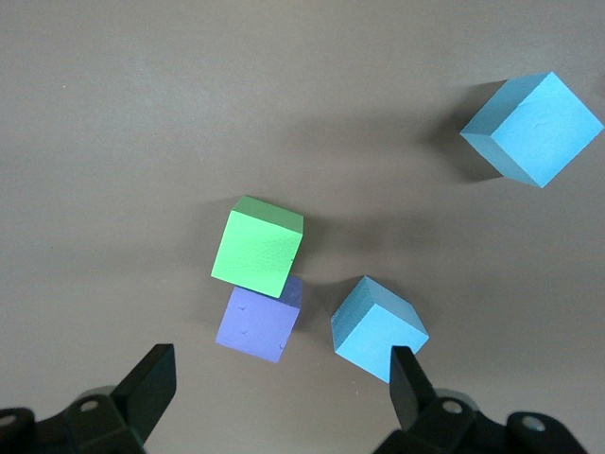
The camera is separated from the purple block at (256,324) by 31.9 centimetres.
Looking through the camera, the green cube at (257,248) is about 29.5 centimetres away.
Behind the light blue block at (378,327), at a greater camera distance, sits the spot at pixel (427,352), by 7.6 centimetres.
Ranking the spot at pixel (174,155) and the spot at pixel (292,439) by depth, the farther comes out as the spot at pixel (292,439).
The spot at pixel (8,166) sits 33.7 centimetres from the camera.
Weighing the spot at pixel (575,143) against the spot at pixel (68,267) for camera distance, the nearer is the spot at pixel (575,143).
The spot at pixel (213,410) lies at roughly 41.6 centimetres from the camera.
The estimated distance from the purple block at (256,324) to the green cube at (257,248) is 7.2 centimetres.
